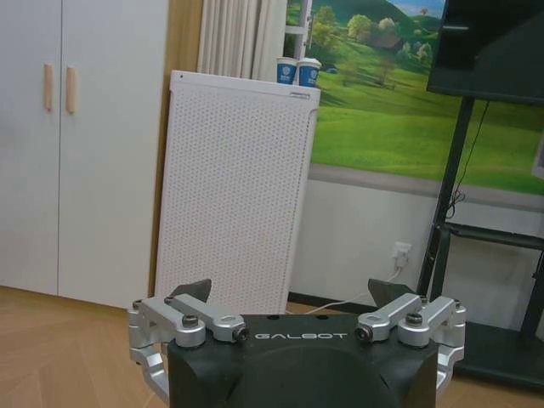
the spot at column 222, row 157 depth (from camera)	1.26m
depth offset the spot at column 460, row 240 relative to the spot at column 134, row 376	0.55m
d_depth(the spot at column 357, row 142, the spot at column 204, row 161)	0.39m
the spot at column 283, row 171 depth	1.24m
measured depth of the spot at column 268, row 183	1.26m
